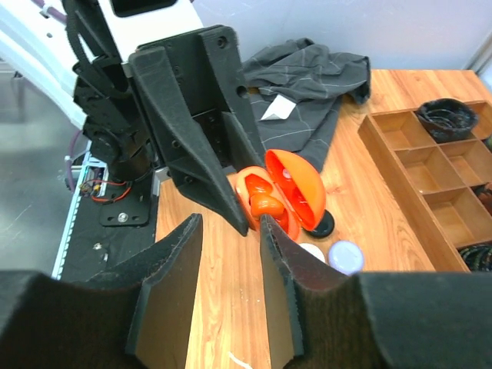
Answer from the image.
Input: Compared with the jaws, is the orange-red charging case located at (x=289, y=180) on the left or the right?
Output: right
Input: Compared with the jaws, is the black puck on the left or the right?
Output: right
